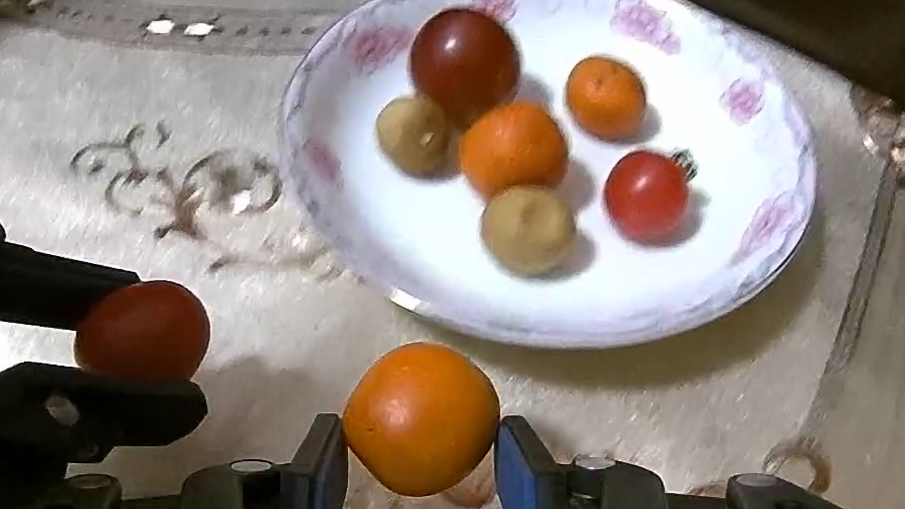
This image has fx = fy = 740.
1. To move the white plate @ (711, 290) farther from the frame's centre, would a right or left pan of the camera help?
Left.
2. With the least rotation, the arm should get the white plate @ (711, 290) off the edge of the image. Should the camera yaw right or left?
Left.
